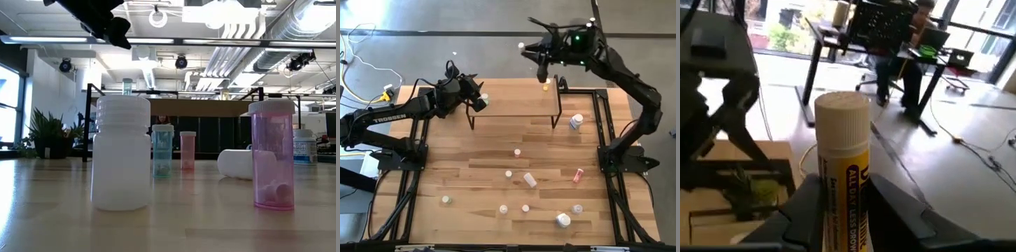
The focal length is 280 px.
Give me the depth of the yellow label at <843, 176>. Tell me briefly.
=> 0.3 feet or so.
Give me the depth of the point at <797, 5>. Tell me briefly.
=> 11.6 feet or so.
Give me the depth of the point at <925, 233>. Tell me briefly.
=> 0.2 feet or so.
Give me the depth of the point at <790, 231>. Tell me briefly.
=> 0.2 feet or so.
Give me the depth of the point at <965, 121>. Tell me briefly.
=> 12.8 feet or so.
